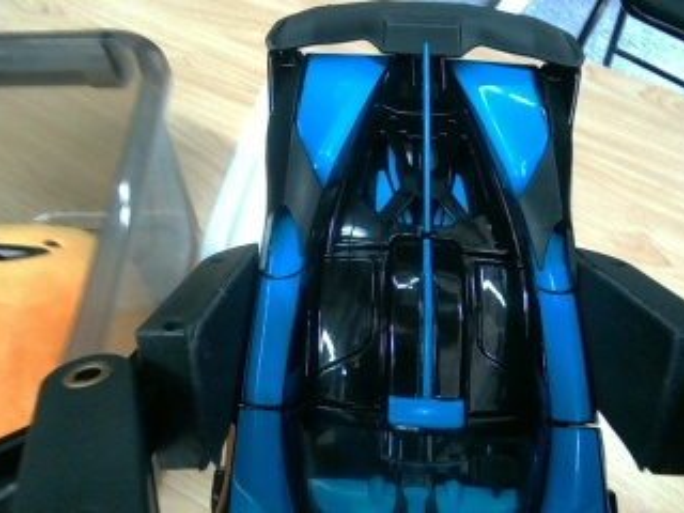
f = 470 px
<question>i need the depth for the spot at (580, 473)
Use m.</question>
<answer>0.073 m</answer>
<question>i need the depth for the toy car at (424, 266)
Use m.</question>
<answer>0.085 m</answer>
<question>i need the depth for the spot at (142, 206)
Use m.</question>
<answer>0.193 m</answer>
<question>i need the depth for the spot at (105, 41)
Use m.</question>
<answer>0.238 m</answer>
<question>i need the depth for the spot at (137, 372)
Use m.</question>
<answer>0.067 m</answer>
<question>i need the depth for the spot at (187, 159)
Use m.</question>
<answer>0.366 m</answer>
